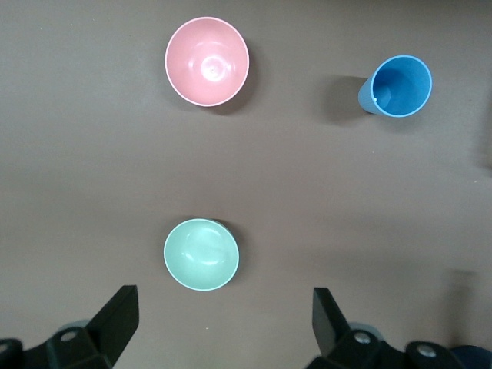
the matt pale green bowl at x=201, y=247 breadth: 5 inches
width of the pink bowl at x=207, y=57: 5 inches
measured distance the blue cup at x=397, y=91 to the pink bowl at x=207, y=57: 13 inches
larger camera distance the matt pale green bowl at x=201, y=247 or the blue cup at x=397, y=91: the matt pale green bowl
